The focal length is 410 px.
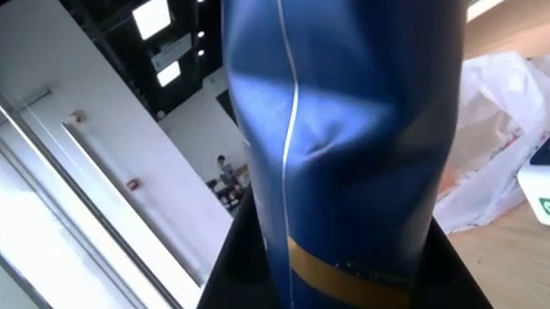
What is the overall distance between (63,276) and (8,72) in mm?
1756

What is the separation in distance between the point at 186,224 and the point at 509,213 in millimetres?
3404

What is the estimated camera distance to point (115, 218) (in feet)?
11.353

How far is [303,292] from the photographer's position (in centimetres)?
6.5

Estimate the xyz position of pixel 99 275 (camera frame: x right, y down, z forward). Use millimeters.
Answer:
(-1428, 990, 3341)

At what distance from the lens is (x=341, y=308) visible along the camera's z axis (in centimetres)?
6.5

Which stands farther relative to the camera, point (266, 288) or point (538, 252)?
point (538, 252)

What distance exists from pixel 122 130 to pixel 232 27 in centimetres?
382.5

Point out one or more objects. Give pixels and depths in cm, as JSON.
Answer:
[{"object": "tube", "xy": [342, 125], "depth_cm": 5.0}]

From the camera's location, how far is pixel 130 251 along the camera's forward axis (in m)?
3.407

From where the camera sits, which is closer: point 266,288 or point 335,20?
point 335,20

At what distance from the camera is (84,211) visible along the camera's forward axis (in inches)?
133.73

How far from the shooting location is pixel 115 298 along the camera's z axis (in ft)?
10.908

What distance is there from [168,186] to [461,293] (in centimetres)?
369.8

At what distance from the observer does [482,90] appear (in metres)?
0.580

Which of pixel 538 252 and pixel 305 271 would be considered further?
pixel 538 252

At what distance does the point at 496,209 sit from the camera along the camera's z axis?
0.405m

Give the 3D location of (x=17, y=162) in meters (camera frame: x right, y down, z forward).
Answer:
(-2.065, 0.069, 3.368)
